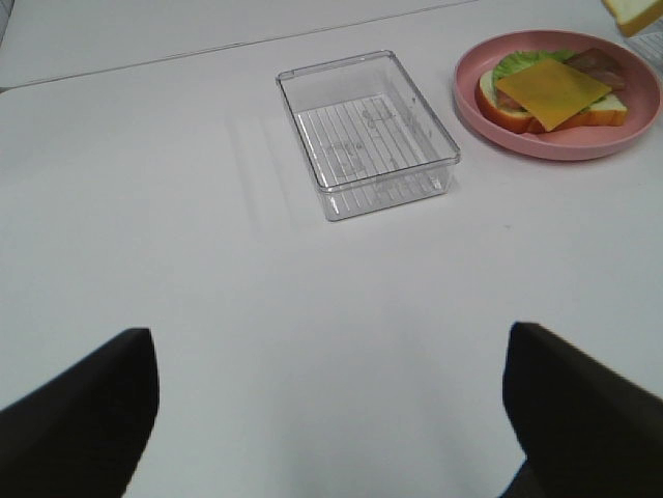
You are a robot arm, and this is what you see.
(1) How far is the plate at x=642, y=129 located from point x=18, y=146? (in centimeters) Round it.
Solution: Estimated: 64cm.
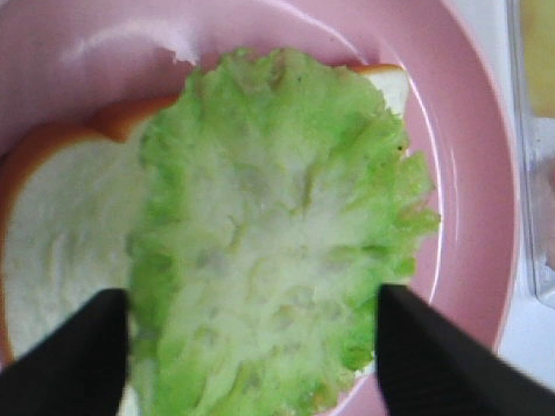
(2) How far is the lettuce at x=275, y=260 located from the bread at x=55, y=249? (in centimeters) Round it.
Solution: Estimated: 6cm.
